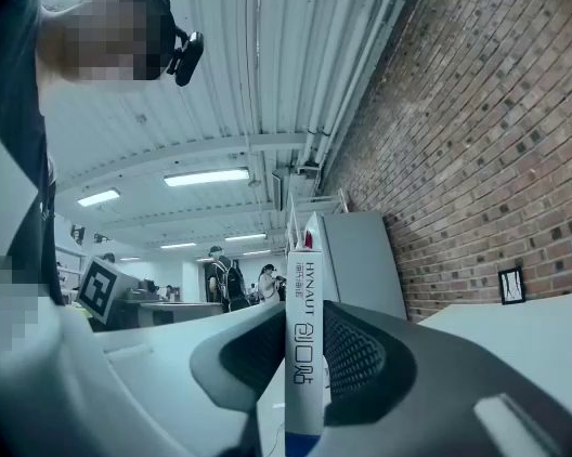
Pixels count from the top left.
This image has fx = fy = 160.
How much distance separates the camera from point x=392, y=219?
It's 44 in away.
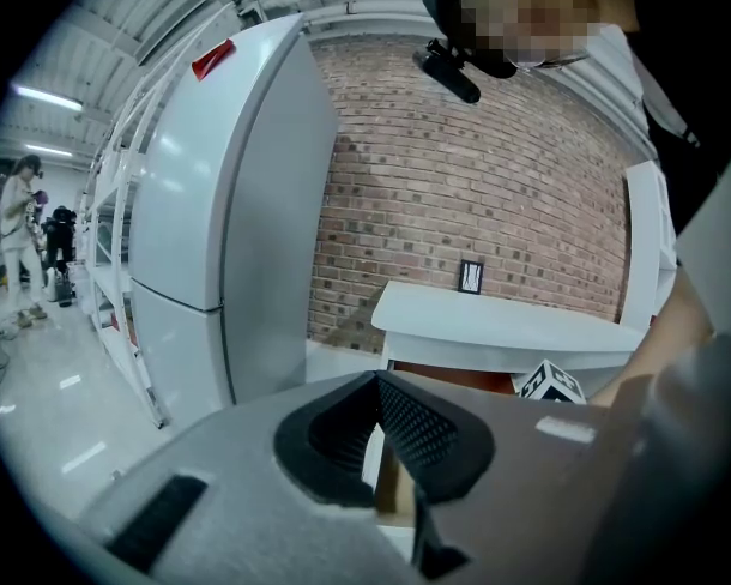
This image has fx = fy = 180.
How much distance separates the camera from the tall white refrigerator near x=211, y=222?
It's 11 in away.
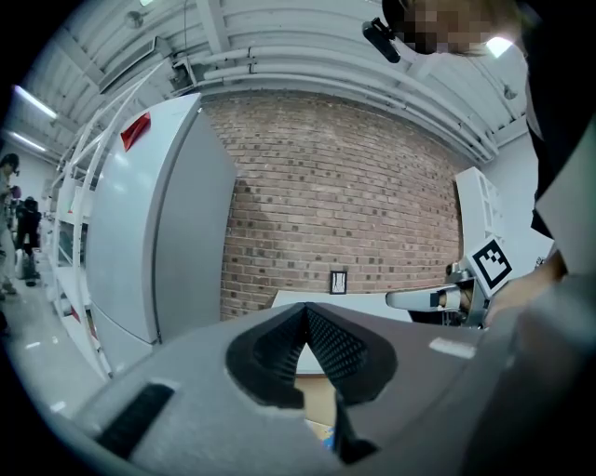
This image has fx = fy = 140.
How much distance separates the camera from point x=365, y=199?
It's 37 in away.
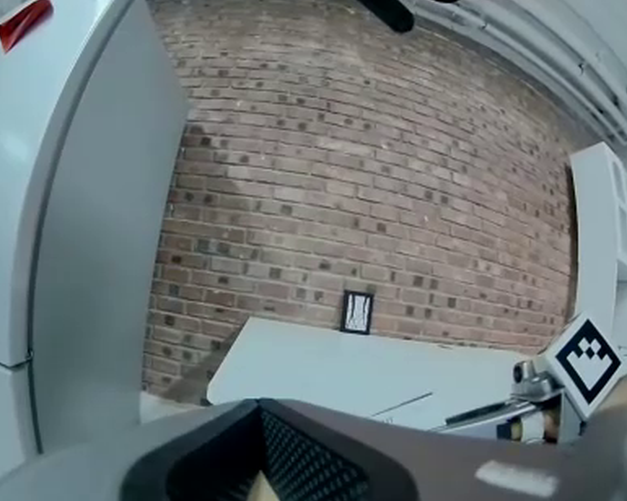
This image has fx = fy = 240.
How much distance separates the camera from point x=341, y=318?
It's 34 in away.
